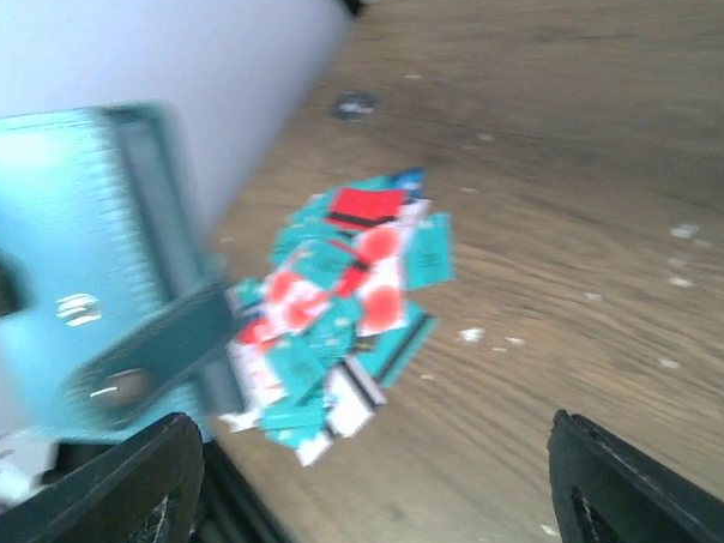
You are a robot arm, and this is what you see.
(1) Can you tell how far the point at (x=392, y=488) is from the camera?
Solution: 41.7 cm
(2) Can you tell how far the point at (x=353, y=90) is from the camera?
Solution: 71.9 cm
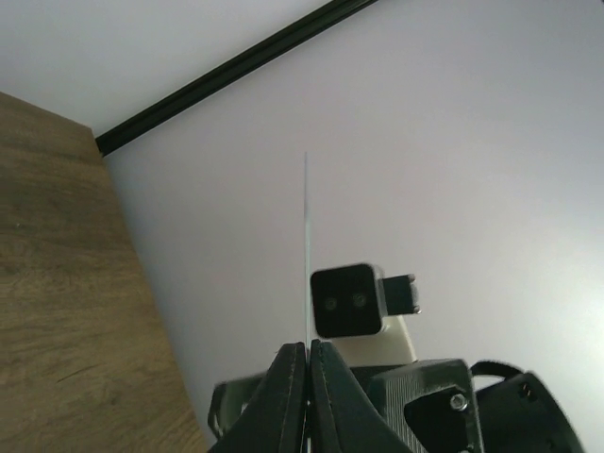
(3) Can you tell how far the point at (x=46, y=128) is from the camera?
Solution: 63.0 cm
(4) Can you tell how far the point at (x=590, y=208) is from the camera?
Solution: 61.7 cm
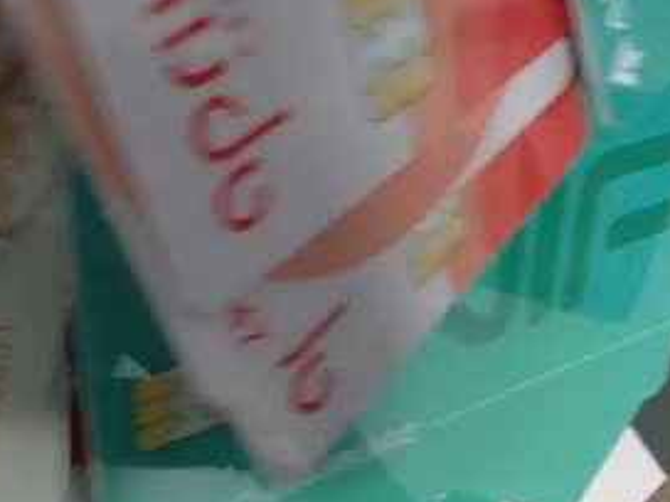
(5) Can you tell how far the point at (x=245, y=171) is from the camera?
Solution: 7.7 cm
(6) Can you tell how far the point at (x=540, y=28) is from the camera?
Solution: 9.6 cm
